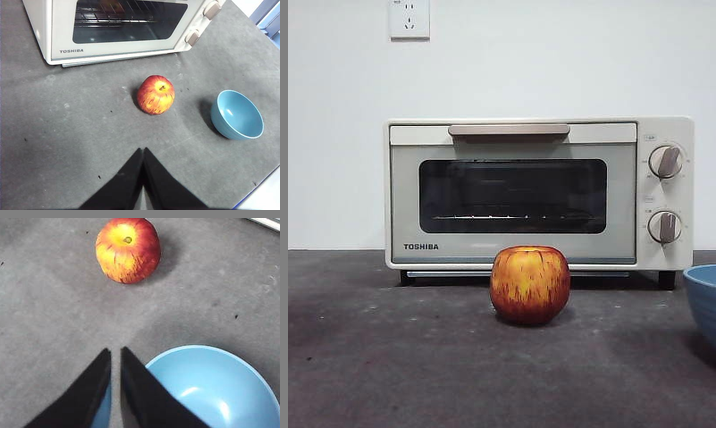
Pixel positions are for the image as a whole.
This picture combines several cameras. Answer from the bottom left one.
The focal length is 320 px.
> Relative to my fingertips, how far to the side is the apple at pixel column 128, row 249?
1.4 centimetres to the right
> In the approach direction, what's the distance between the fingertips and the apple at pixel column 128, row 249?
22.2 centimetres
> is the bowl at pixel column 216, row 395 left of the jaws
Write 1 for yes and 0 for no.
0
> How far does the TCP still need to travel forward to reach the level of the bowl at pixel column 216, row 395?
14.0 centimetres
